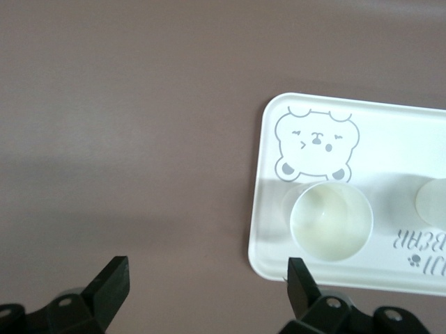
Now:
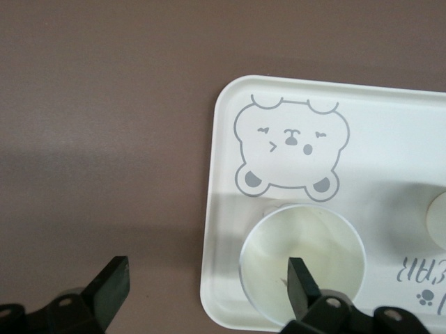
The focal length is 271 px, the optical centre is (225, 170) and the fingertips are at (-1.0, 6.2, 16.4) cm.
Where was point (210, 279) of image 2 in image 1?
[254, 243]
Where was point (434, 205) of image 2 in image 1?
[421, 191]
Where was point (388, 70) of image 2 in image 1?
[389, 91]
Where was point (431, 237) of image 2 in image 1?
[419, 215]
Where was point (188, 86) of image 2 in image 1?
[241, 99]
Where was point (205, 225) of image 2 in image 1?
[254, 201]
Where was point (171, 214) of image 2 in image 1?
[227, 194]
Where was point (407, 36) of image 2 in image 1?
[403, 66]
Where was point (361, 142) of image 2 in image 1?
[368, 143]
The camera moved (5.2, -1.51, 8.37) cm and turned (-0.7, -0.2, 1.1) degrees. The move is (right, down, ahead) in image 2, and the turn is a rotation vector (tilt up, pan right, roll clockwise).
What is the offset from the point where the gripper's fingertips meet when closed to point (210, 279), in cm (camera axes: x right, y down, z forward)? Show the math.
In image 1: (254, 243)
Lens distortion: small
Without the rotation = (254, 243) rotated by (0.7, 0.2, -1.1) degrees = (256, 239)
Disparity in x = 256 - 210 = 46 px
Pixels from centre = 256 - 225 = 31 px
Depth = (focal length * move right - pixels from centre * move ahead) / disparity = (271 * 5.2 - 31 * 8.37) / 46 = (1409.2 - 259.47) / 46 = 1149.73 / 46 = 25.0 cm
Right of the camera = (x - centre x) * depth / focal length = (210 - 225) * 25.0 / 271 = -1.4 cm
Down from the camera = (y - centre y) * depth / focal length = (279 - 170) * 25.0 / 271 = 10.1 cm
Offset = (right, down, depth) - fingertips = (-1.4, 10.1, 25.0) - (-1.0, 6.2, 16.4) = (-0.4, 3.9, 8.6) cm
Between the fingers? no
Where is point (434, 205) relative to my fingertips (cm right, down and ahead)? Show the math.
In image 1: (421, 191)
Lens distortion: small
Without the rotation = (421, 191) rotated by (0.7, 0.2, -1.1) degrees = (423, 184)
Disparity in y = 184 - 205 = -21 px
Pixels from centre = 184 - 170 = 14 px
Depth = (focal length * move down - pixels from centre * move ahead) / disparity = (271 * (-1.51) - 14 * 8.37) / (-21) = (-409.21 - 117.18) / (-21) = -526.39 / (-21) = 25.1 cm
Right of the camera ~ 19.6 cm
Down from the camera ~ 3.3 cm
Offset = (right, down, depth) - fingertips = (19.6, 3.3, 25.1) - (-1.0, 6.2, 16.4) = (20.6, -2.9, 8.7) cm
Between the fingers? no
